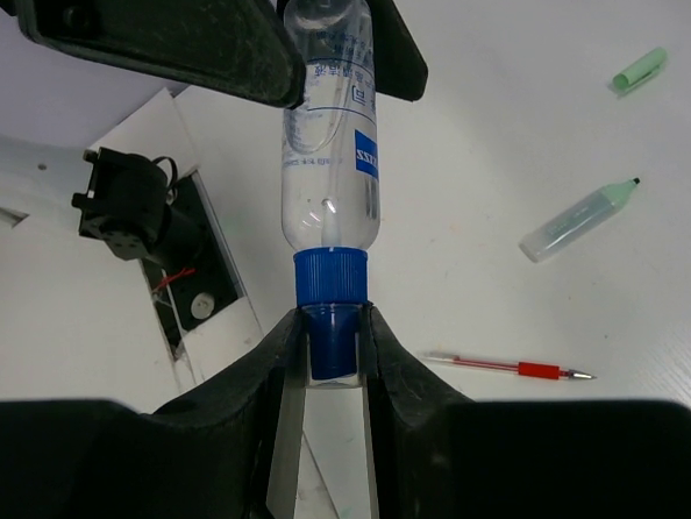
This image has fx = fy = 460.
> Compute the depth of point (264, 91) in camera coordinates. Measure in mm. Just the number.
122
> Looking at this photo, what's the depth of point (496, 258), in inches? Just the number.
15.6
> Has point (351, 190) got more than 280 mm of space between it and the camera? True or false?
false
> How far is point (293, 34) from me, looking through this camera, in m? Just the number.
0.155
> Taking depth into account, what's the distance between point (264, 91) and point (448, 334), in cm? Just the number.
30.9
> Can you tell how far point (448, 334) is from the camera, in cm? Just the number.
39.0
